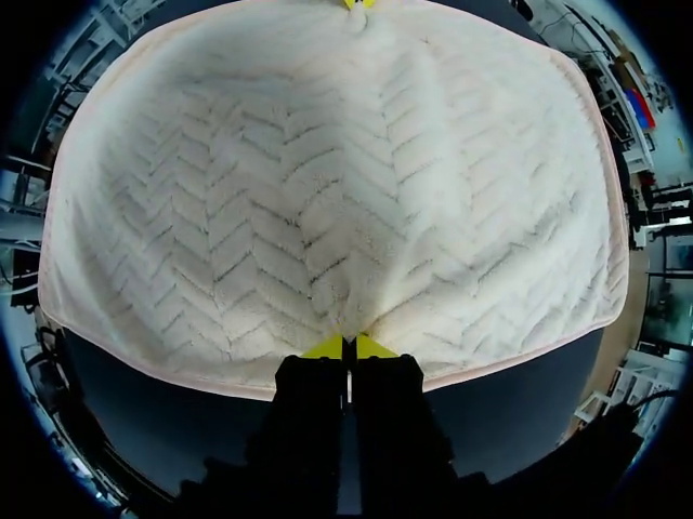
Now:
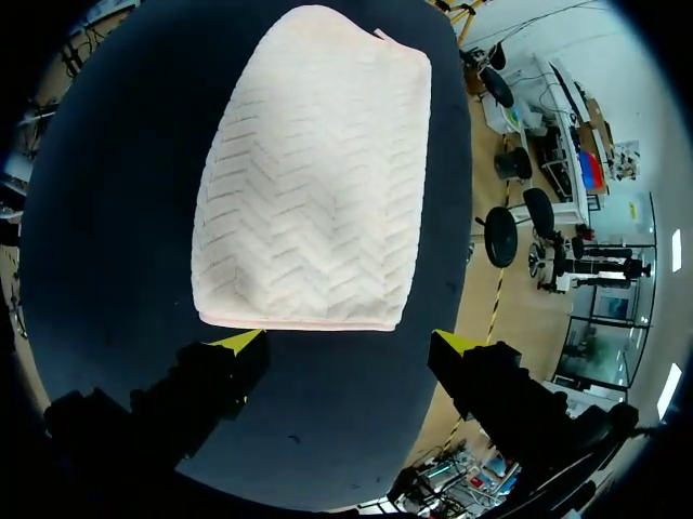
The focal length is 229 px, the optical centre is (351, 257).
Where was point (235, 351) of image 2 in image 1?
on the gripper
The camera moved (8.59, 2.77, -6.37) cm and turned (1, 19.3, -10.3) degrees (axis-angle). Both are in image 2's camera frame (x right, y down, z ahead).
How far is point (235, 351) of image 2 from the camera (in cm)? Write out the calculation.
Match in image 1: it moves with the camera, so can't triangulate
Depth ≈ 7.4 cm
